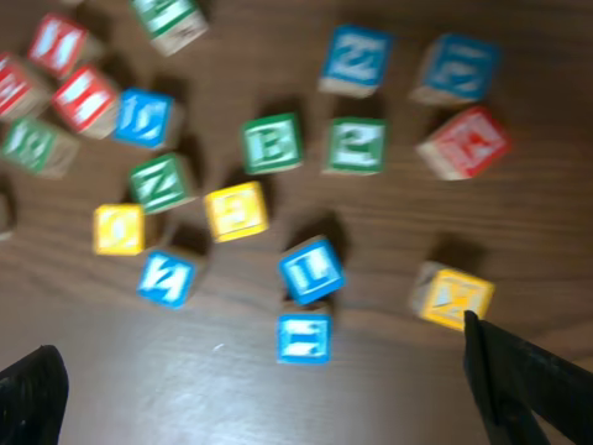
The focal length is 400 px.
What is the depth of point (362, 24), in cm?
25.2
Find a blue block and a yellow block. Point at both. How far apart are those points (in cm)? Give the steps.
Blue block: pixel (302, 328), depth: about 23.9 cm
Yellow block: pixel (234, 203), depth: about 23.9 cm
Gap in the image plane: about 8.5 cm
Depth gap = 23.9 - 23.9 = 0.0 cm
Total distance = sqrt(gap in the image plane^2 + depth gap^2) = sqrt(8.5^2 + 0.0^2) = 8.5 cm
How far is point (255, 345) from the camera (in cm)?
27.5
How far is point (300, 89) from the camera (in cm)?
26.0
